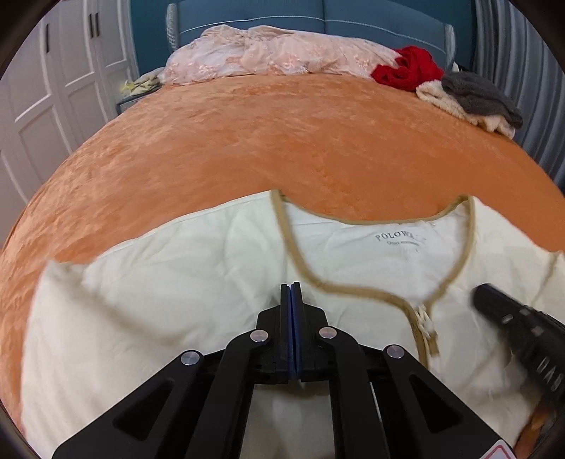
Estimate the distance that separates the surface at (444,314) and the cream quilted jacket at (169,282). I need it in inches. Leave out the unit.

6.2

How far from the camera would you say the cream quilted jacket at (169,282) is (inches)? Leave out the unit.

4.3

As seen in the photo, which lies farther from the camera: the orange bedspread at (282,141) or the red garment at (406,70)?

red garment

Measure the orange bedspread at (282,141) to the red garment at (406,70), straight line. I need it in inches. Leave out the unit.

34.2

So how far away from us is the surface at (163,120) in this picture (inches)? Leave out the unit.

14.4

